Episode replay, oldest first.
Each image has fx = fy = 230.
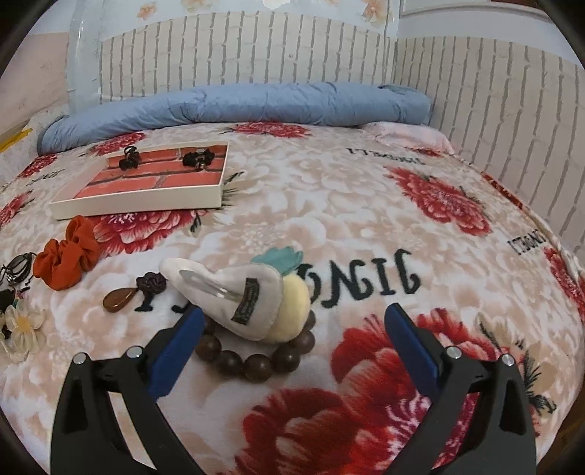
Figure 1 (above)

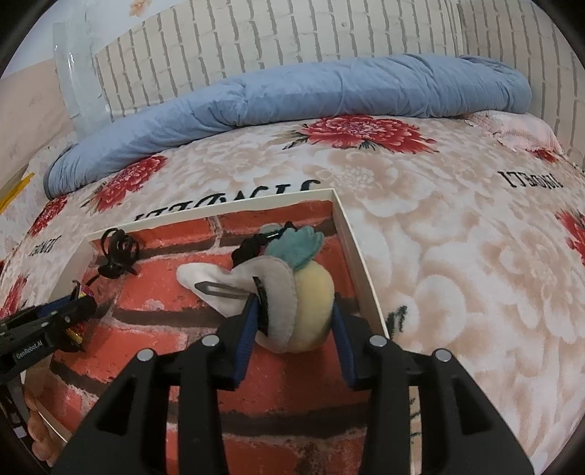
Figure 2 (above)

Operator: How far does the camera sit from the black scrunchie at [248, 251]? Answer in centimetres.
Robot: approx. 18 centimetres
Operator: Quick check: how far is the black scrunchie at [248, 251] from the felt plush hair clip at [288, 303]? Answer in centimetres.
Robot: approx. 9 centimetres
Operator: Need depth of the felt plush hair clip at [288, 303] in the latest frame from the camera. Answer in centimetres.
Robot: approx. 10 centimetres
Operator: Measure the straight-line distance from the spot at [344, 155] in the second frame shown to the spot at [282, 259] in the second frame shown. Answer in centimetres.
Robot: approx. 24 centimetres
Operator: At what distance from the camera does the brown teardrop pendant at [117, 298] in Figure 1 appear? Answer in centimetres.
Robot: approx. 16 centimetres
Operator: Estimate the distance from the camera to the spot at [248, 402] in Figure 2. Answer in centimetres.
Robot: approx. 11 centimetres
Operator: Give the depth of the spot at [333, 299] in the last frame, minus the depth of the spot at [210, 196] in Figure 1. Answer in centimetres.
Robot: -17 centimetres
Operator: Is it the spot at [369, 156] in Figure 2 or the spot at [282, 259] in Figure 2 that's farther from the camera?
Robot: the spot at [369, 156] in Figure 2
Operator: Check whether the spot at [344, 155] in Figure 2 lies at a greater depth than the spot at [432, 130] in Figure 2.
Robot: no
